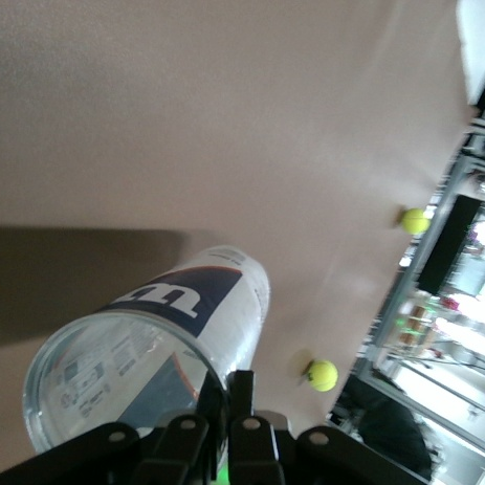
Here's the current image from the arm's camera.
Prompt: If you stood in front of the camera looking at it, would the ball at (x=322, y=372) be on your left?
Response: yes

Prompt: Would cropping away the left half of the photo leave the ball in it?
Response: yes

